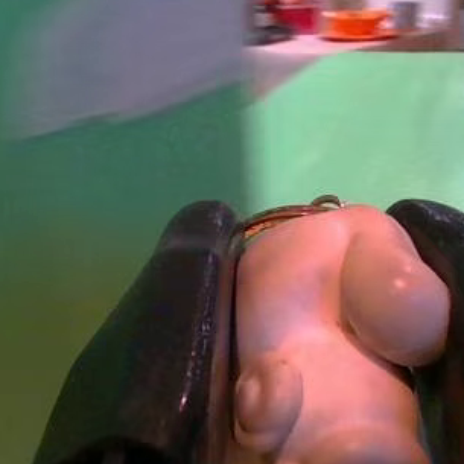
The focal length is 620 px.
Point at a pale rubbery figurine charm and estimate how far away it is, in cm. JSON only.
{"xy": [341, 308], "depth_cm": 7.8}
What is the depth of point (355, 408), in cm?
6.8
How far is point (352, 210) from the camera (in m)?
0.088
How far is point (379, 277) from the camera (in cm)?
7.3
